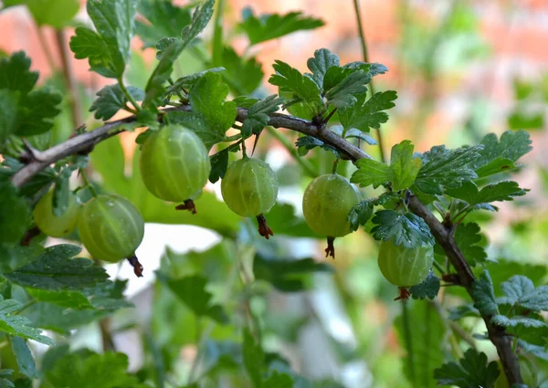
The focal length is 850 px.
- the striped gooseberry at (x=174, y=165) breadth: 22 mm
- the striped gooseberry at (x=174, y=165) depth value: 214 mm
